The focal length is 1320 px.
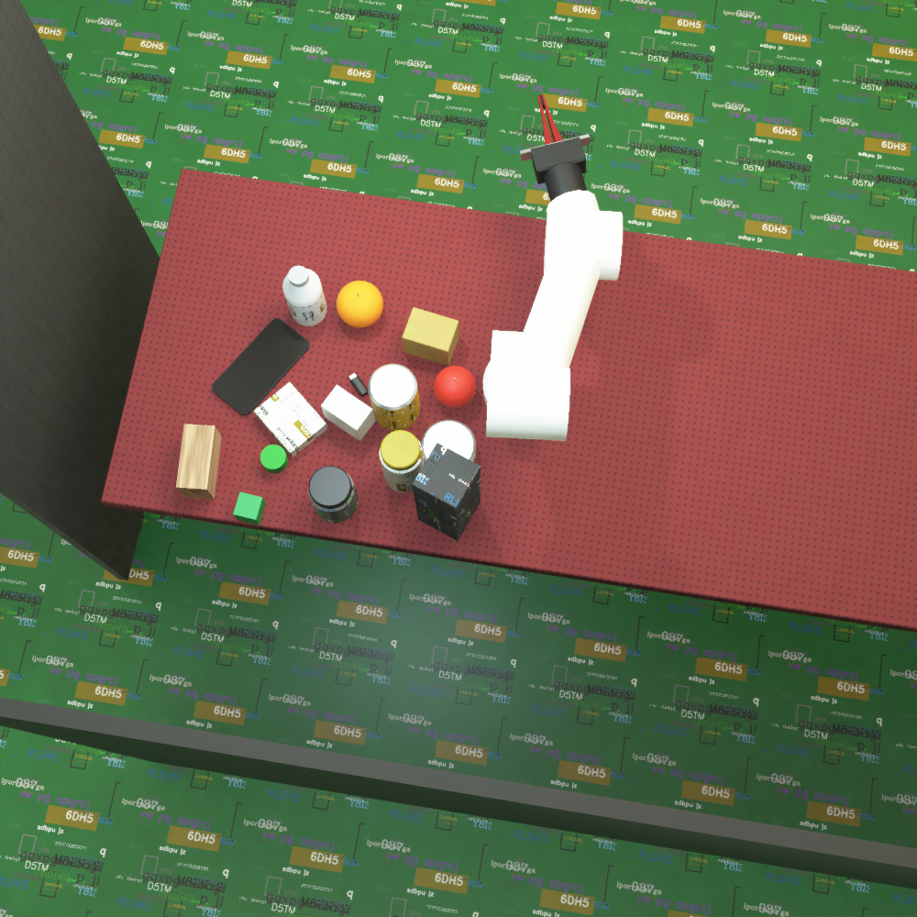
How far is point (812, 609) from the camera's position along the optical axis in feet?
6.53

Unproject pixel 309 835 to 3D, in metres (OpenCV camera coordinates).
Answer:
(-0.292, 0.740, 2.597)

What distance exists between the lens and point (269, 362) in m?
2.10

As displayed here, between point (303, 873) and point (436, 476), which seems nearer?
point (436, 476)

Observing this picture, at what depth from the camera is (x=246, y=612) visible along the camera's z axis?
272.1cm

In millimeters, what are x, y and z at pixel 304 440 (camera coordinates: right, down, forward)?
(-238, -28, 2047)

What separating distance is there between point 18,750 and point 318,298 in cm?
121.9

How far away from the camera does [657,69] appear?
3.06 meters

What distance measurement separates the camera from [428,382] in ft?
6.88

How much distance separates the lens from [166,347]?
83.50 inches

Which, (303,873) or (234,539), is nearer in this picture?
(303,873)

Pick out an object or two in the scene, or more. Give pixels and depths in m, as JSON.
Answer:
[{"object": "jar", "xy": [333, 494], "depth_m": 1.949}, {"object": "phone", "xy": [260, 366], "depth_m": 2.101}]

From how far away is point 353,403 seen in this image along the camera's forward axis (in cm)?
202.8

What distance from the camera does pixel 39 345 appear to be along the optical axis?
207.8cm

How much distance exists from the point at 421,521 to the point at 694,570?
42.3cm

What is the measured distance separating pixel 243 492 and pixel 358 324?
1.053ft

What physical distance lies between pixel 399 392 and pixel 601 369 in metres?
0.34

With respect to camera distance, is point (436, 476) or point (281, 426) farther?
point (281, 426)
